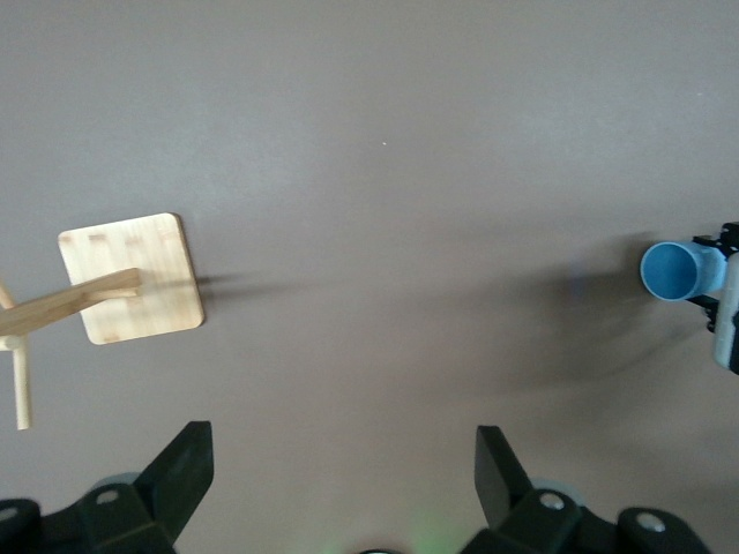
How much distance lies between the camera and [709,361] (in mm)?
663

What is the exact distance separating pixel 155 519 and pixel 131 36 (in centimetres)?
62.2

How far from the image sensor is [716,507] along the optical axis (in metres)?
0.71

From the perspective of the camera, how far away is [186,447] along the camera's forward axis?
133 millimetres

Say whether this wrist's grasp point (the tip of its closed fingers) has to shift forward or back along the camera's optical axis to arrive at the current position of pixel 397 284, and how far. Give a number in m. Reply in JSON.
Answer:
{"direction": "forward", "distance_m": 0.460}

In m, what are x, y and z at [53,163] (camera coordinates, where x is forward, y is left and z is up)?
(0.579, 0.417, 0.155)

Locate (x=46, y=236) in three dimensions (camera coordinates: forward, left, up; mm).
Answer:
(597, 439, 62)

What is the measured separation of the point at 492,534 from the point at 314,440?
2.027ft

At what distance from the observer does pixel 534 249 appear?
24.47 inches

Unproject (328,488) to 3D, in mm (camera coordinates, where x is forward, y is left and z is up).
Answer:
(684, 68, -318)

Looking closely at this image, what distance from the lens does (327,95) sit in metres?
0.57

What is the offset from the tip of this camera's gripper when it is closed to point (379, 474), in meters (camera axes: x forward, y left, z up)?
(0.518, -0.020, -0.233)

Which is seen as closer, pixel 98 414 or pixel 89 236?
pixel 89 236

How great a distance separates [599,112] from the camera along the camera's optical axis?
588 millimetres

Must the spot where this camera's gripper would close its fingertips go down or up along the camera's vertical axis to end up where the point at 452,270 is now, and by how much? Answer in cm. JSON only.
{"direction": "up", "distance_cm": 7.8}

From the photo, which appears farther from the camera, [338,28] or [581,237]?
[581,237]

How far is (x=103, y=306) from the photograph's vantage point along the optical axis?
1.998 feet

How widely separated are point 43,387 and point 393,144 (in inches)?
23.74

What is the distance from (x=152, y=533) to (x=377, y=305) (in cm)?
54.2

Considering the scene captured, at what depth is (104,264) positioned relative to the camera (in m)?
0.60

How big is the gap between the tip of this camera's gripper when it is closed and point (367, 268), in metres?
0.46

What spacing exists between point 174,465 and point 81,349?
620 millimetres

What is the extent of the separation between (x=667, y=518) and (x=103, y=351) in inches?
27.45

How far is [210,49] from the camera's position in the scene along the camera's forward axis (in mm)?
558

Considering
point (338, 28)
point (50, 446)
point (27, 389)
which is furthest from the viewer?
point (50, 446)

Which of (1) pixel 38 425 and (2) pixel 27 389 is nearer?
(2) pixel 27 389

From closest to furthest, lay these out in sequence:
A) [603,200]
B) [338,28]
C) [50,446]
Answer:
[338,28] → [603,200] → [50,446]
